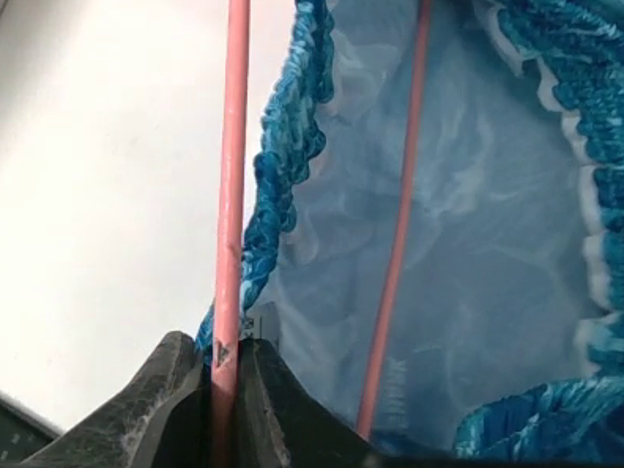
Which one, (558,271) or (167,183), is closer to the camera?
(558,271)

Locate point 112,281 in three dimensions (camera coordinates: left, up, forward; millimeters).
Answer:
(129, -30, 425)

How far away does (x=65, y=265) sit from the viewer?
1.441 feet

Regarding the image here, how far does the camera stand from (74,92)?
0.457 metres

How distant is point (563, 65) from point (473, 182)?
2.03 inches

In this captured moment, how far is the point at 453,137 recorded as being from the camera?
0.264 metres

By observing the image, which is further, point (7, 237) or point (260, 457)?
point (7, 237)

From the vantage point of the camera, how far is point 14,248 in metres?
0.455

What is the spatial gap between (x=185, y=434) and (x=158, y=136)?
0.357m

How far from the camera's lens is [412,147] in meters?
0.261

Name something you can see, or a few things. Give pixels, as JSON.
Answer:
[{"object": "pink hanger", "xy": [235, 120]}]

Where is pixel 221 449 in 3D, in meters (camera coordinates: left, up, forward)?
(0.015, -0.034, 0.106)

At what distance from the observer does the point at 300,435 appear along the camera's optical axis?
0.277 feet

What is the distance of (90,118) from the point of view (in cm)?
44.9

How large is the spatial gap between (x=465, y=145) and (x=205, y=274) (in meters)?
0.195

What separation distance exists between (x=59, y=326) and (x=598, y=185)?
332mm

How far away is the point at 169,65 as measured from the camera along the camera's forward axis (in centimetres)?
43.4

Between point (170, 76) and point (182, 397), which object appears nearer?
point (182, 397)
